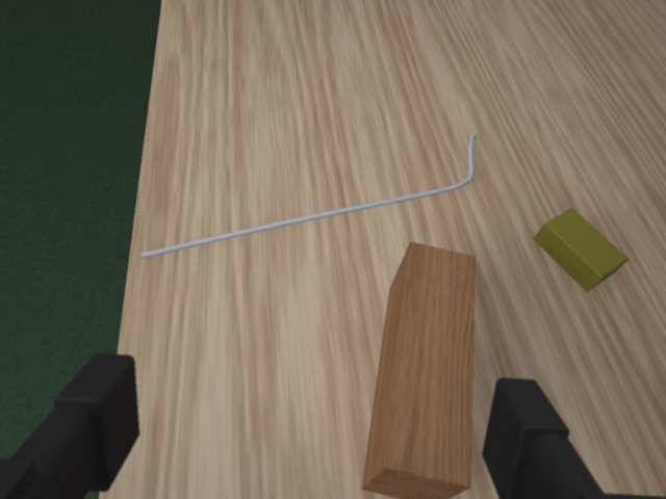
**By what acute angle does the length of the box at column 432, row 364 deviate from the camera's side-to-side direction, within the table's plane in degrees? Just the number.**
79

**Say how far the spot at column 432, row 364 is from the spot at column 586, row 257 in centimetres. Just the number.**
21

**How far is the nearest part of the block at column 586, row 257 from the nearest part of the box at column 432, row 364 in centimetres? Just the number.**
12

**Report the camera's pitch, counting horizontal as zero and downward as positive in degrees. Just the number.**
54

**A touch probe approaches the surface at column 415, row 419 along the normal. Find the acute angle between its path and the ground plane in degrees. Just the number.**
90

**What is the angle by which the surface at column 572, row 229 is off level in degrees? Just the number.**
0

